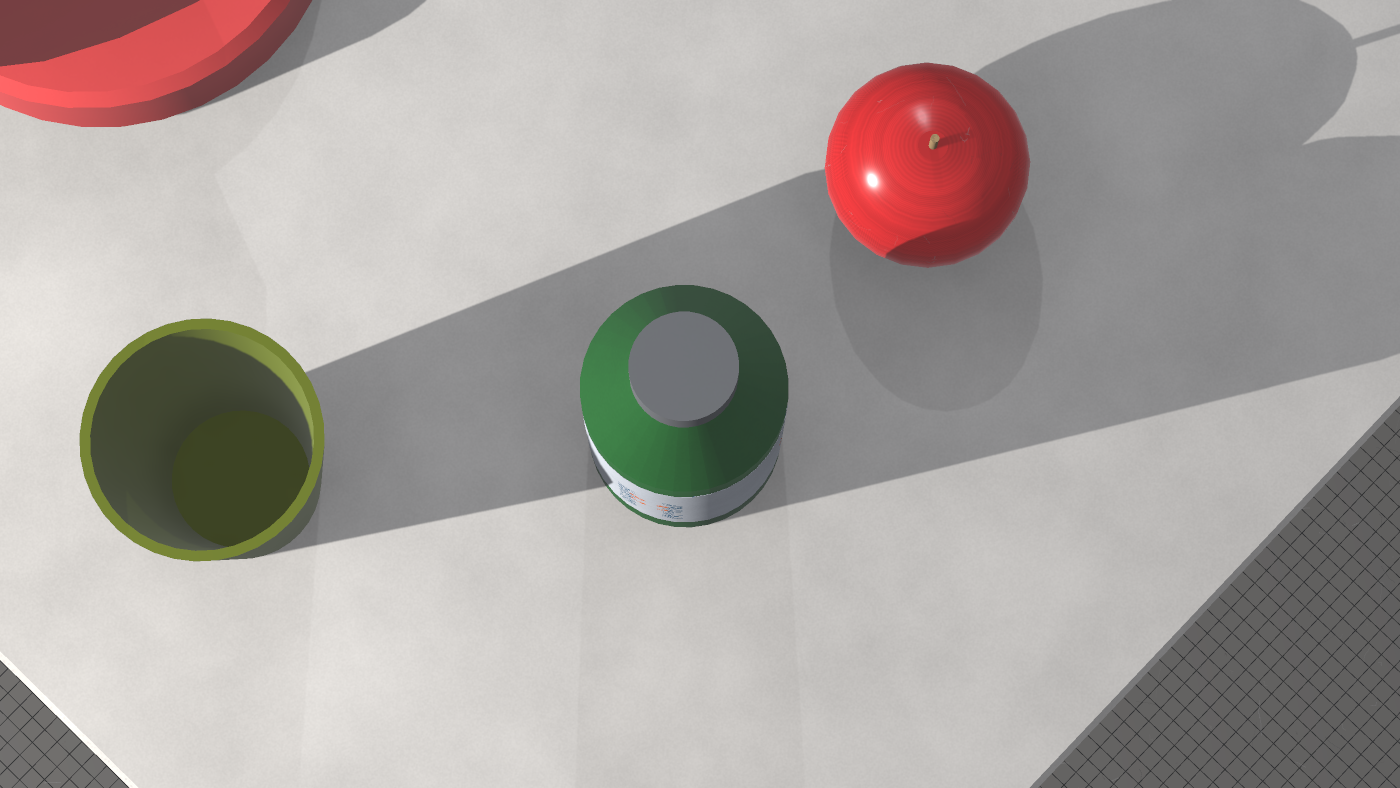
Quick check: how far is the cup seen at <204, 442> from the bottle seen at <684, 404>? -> about 195 millimeters
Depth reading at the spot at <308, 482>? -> about 1056 millimeters
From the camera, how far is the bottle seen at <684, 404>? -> about 1021 millimeters
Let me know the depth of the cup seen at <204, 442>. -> about 1149 millimeters
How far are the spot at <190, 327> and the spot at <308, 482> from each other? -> about 55 millimeters
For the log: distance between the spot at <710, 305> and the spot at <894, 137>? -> about 92 millimeters
